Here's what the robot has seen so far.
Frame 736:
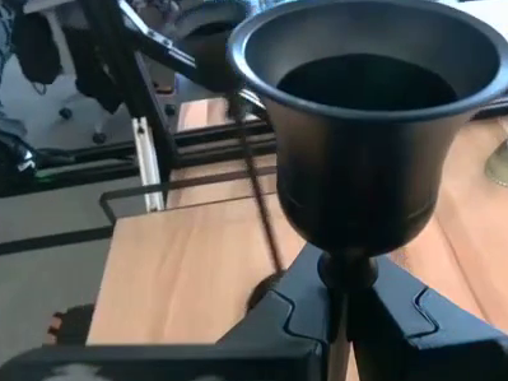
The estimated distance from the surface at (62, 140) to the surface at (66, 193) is 0.37 m.
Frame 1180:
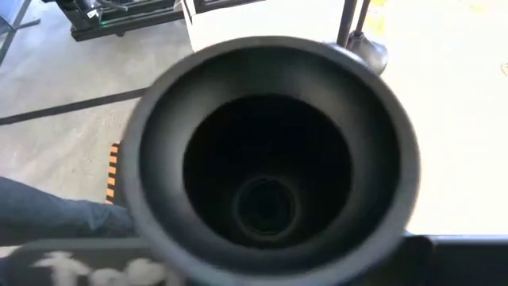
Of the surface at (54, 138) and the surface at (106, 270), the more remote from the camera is the surface at (54, 138).
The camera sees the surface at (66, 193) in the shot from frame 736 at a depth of 1.95 m.
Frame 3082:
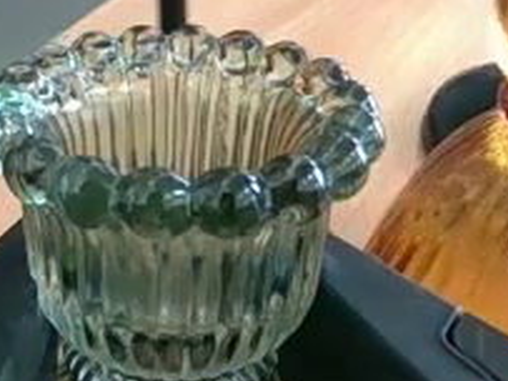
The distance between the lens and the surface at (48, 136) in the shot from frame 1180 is 1.49 m.
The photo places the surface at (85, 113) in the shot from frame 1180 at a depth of 1.54 m.
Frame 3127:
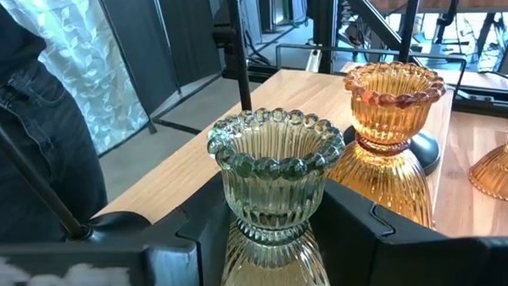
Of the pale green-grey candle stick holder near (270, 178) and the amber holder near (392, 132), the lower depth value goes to the pale green-grey candle stick holder.
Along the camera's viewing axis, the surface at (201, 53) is 2.79 m out.
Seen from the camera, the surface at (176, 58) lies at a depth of 2.54 m.
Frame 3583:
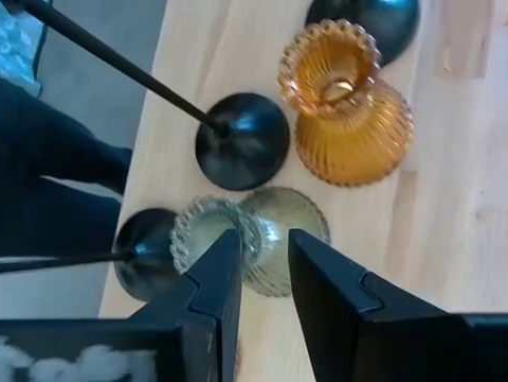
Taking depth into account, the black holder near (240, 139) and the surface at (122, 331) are 0.18 m apart.
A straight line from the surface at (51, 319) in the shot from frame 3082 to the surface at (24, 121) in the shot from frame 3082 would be 0.02 m long.
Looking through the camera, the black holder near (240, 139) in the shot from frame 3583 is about 0.21 m away.
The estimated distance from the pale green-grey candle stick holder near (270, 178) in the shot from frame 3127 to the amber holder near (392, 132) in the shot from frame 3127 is 0.07 m.
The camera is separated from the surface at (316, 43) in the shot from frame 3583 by 0.13 m.
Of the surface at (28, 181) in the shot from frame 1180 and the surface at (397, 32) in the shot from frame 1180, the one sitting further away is the surface at (28, 181) in the shot from frame 1180.
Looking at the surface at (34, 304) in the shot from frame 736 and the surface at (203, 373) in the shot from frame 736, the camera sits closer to the surface at (203, 373) in the shot from frame 736.
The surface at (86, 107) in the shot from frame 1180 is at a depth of 1.57 m.
